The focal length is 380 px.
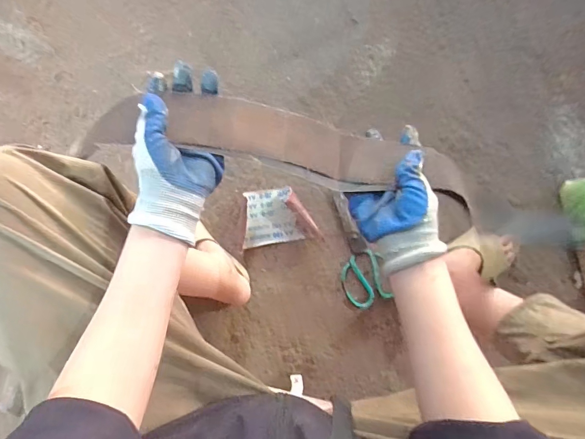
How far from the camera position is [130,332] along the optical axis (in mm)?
310

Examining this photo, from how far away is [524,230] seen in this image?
72.2cm

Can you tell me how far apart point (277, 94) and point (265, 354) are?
1.680 ft

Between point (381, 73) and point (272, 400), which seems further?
point (381, 73)

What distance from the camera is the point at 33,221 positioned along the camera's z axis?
0.318 m

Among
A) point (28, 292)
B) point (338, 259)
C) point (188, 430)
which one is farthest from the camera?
point (338, 259)

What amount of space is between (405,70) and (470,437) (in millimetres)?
688

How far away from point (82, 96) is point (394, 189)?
2.223 ft

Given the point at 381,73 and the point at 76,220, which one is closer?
the point at 76,220

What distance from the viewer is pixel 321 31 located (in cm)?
79.4

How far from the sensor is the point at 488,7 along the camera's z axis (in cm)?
80.0

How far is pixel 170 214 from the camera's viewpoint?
0.341m

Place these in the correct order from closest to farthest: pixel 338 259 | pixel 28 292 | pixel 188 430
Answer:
pixel 28 292
pixel 188 430
pixel 338 259

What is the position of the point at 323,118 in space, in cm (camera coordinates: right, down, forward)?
(6.1, -20.5, 77.5)

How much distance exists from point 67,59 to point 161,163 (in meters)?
0.625

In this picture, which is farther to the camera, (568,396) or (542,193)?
(542,193)

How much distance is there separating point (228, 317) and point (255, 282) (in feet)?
0.287

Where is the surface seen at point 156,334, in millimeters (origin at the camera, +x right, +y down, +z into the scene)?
(-118, 100, 325)

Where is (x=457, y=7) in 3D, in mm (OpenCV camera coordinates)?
(342, -439, 806)

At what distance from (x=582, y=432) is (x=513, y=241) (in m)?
0.402

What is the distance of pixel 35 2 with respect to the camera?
77.4cm

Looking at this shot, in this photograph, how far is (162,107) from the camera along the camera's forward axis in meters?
0.362

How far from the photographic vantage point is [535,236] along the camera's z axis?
0.730 m
